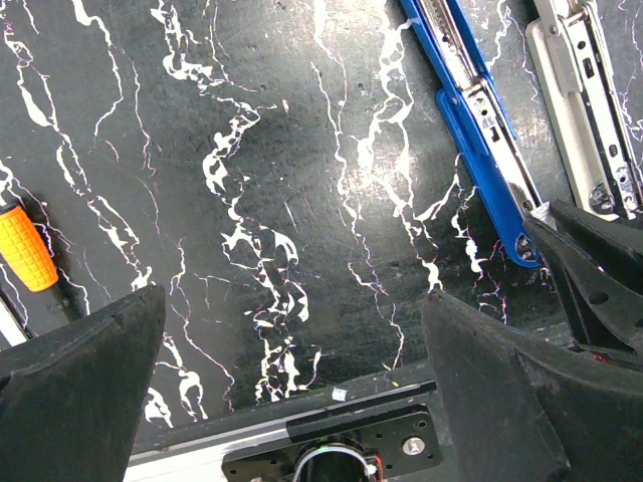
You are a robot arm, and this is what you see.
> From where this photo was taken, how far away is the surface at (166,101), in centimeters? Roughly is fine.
28 centimeters, roughly.
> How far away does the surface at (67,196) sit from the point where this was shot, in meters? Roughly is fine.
Maybe 0.30 meters.
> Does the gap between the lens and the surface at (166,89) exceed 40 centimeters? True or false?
False.
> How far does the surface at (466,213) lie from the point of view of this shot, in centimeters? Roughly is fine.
Depth: 33 centimeters.
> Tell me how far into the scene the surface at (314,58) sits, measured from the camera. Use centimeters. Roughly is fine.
The surface at (314,58) sits about 28 centimeters away.
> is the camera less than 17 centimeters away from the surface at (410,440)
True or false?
False.
